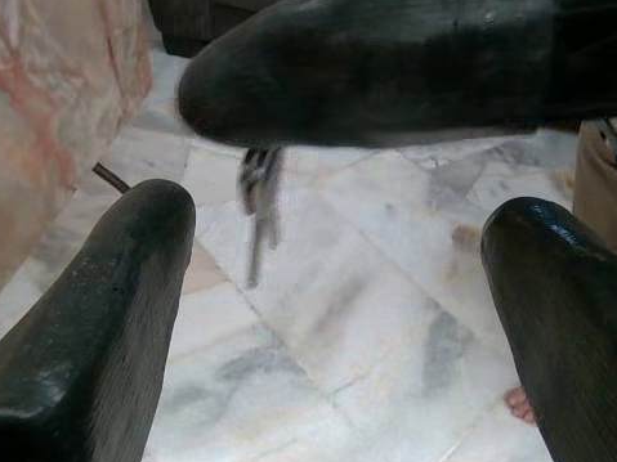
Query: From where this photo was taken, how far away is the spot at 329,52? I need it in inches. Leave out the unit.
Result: 3.2
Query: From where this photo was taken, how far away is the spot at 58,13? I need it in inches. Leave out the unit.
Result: 27.9
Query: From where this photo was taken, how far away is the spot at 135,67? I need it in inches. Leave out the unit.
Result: 37.8
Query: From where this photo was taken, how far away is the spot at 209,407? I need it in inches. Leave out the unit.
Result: 33.6
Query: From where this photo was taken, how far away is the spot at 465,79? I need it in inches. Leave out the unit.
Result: 3.1
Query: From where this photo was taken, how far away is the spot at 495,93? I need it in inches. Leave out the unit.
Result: 3.1
